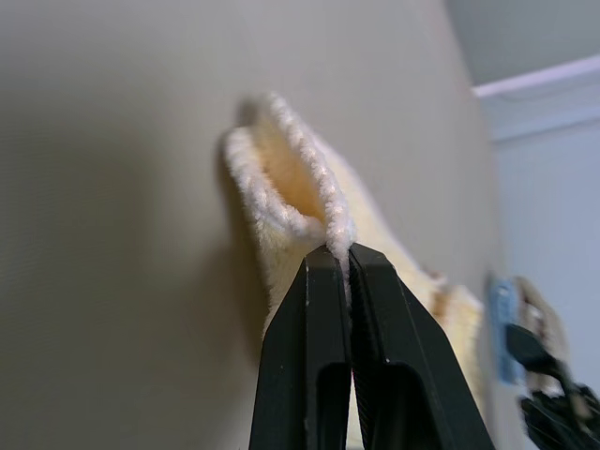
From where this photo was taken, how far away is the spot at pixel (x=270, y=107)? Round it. ~12 cm
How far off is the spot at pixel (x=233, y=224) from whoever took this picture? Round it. ~12 cm
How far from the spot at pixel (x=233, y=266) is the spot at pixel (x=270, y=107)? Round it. ~5 cm
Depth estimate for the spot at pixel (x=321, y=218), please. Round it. ~10 cm
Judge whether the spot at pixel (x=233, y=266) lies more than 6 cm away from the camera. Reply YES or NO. YES
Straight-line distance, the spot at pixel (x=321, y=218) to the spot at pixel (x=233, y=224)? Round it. ~3 cm
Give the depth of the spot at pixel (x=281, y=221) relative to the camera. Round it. ~11 cm
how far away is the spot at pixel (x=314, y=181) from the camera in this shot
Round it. ~11 cm
